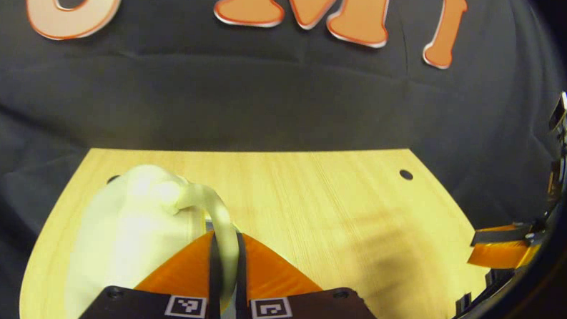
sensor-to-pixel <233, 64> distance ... 16 in
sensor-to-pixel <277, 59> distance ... 17 in
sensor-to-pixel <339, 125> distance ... 24 in
